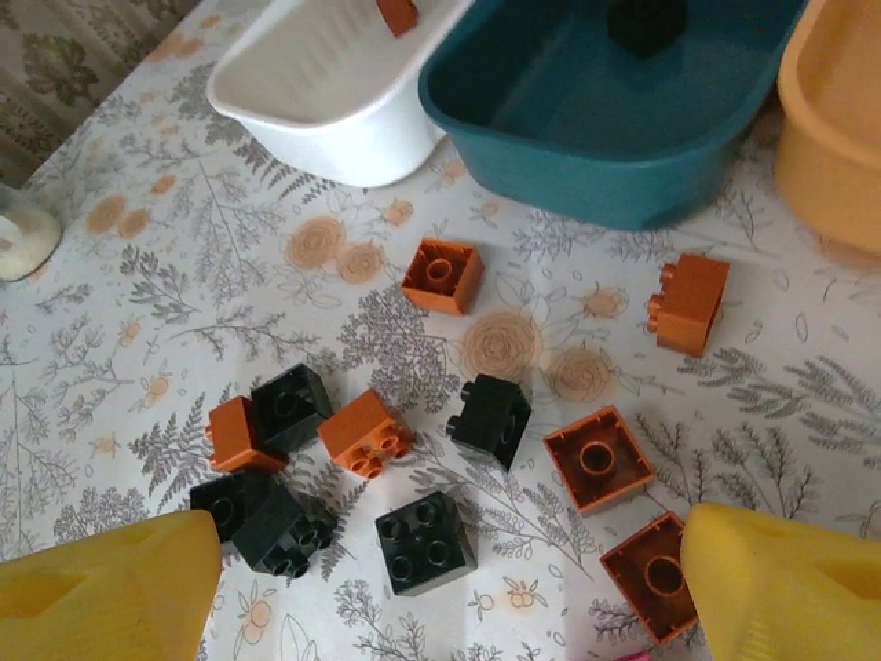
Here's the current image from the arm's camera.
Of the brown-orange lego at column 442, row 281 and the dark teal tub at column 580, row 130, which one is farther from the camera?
the dark teal tub
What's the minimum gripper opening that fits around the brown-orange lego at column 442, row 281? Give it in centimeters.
approx. 3.7 centimeters
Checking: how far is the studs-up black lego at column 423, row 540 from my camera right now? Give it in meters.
approx. 0.215 meters
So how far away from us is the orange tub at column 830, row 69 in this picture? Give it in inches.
approx. 10.4 inches
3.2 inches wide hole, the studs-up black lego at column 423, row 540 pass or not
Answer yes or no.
yes
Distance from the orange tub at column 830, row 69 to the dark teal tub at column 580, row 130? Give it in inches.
approx. 4.9 inches
